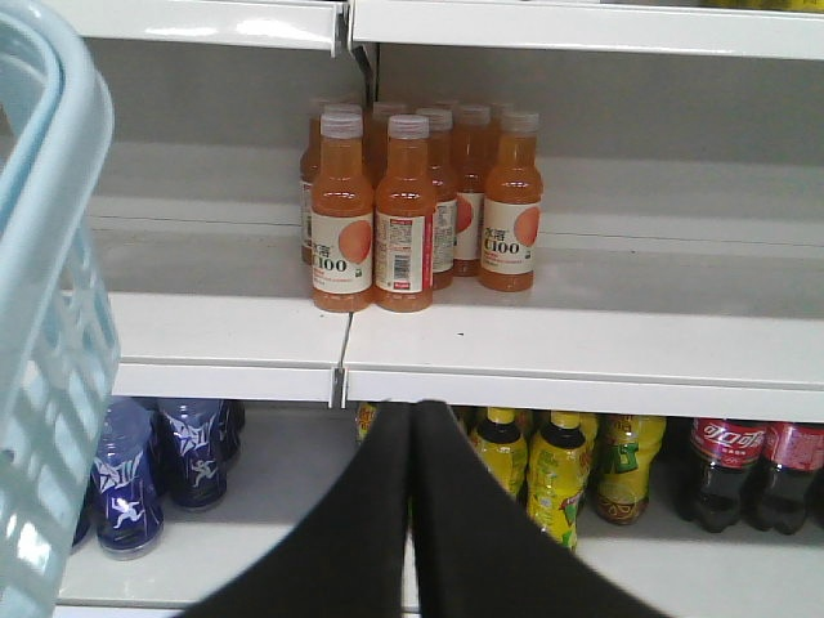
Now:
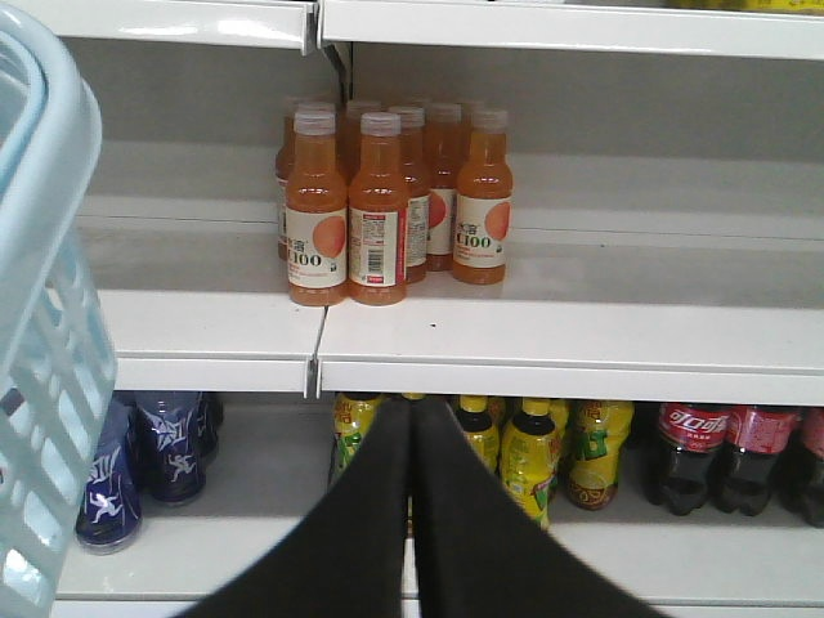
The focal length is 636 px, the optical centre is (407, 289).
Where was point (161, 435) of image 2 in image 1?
[183, 440]
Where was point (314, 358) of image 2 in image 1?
[340, 367]
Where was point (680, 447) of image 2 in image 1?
[714, 462]
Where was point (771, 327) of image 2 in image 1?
[814, 340]
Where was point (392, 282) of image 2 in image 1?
[418, 289]
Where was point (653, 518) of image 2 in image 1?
[685, 534]
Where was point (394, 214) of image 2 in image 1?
[421, 219]
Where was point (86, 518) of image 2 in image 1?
[108, 523]
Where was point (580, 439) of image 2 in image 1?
[609, 452]
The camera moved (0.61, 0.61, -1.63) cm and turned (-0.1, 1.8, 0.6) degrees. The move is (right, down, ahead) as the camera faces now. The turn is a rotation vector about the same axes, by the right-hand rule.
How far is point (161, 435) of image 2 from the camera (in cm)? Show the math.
Match in image 1: (183, 440)
Lens distortion: small
Corrected for the turn = (183, 440) rotated by (0.1, -1.8, -0.6) degrees = (162, 443)
Parallax in y = 443 - 435 = 8 px, too small to triangulate
Depth ~ 77.0 cm
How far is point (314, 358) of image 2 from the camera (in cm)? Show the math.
Match in image 1: (340, 367)
Lens distortion: small
Corrected for the turn = (340, 367) rotated by (0.1, -1.8, -0.6) degrees = (321, 367)
Parallax in y = 367 - 358 = 9 px, too small to triangulate
Depth ~ 58.7 cm
